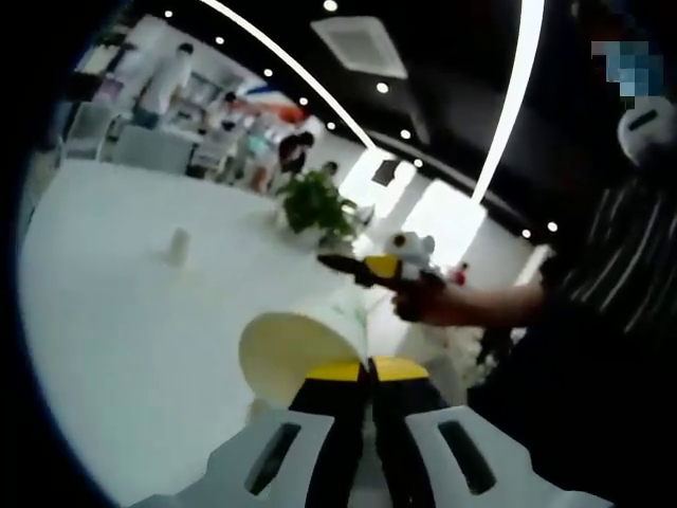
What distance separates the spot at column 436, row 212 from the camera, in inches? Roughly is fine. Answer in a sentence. The distance between the lens and the spot at column 436, row 212 is 209 in.
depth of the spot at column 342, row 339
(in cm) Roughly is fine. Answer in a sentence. The distance from the camera to the spot at column 342, row 339 is 10 cm.
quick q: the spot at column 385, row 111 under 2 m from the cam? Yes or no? No.
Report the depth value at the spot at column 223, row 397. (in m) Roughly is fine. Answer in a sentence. Seen from the camera, the spot at column 223, row 397 lies at a depth of 0.22 m.
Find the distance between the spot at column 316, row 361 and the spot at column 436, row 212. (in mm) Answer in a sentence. The Euclidean distance from the spot at column 316, row 361 to the spot at column 436, row 212 measures 5680 mm.
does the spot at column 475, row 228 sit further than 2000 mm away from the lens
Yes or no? Yes.
